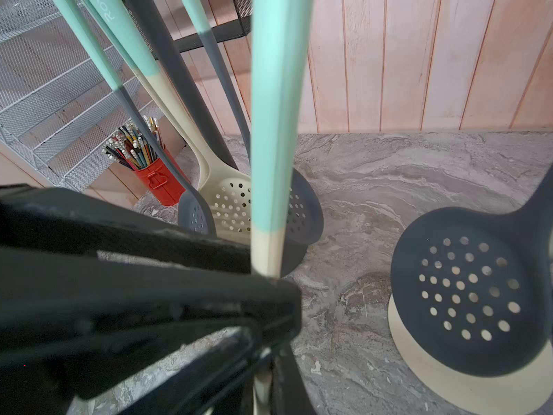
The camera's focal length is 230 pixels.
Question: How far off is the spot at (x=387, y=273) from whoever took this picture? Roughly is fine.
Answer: about 334 mm

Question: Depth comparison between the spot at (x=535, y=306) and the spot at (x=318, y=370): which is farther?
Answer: the spot at (x=318, y=370)

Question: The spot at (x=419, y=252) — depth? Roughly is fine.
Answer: about 217 mm

